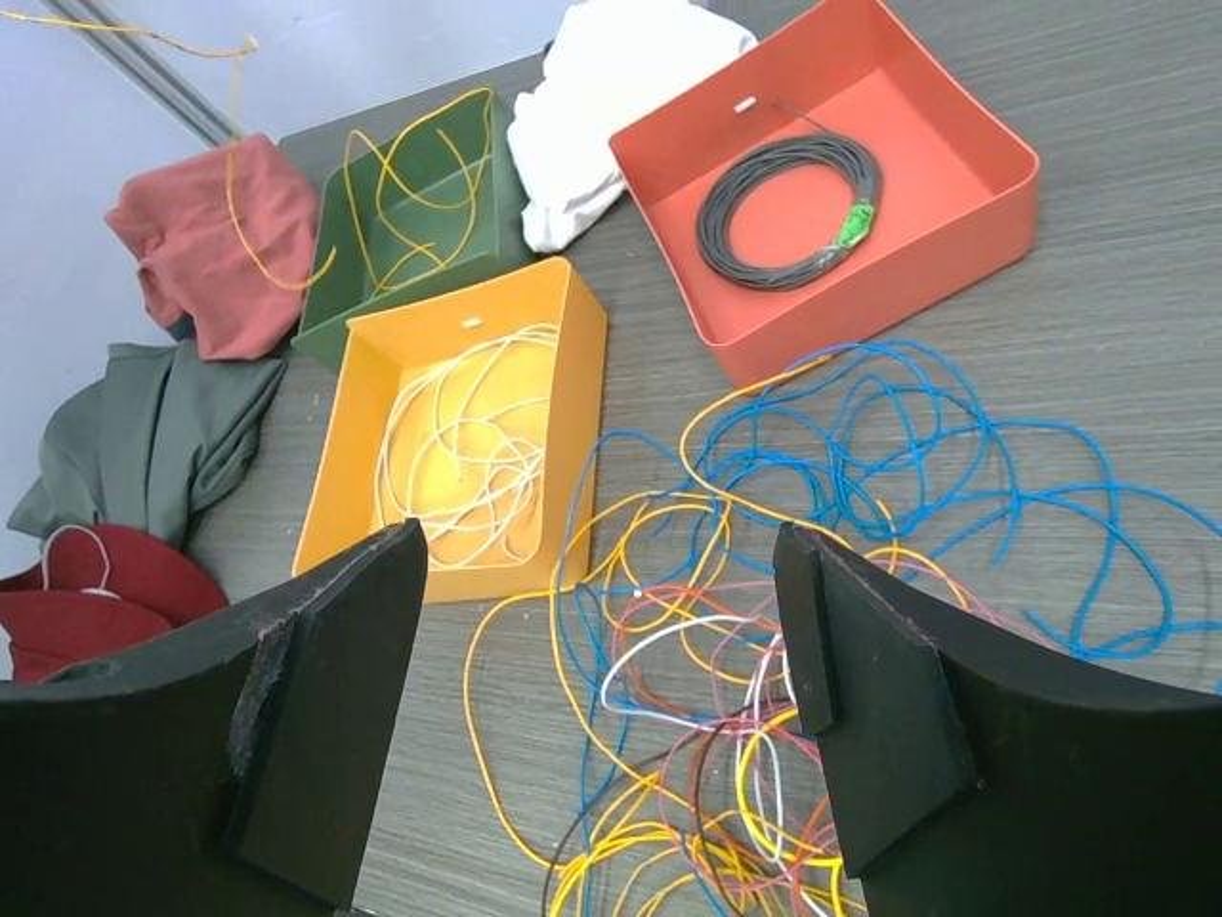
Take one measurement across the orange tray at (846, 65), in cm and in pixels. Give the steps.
Real size ~ 19.8 cm
Edge pixels: (668, 265), (974, 100)
Apparent size = sqrt((974 - 668)**2 + (265 - 100)**2) = 348 px
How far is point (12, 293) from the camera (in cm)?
69.7
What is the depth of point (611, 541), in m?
0.44
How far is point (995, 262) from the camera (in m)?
0.39
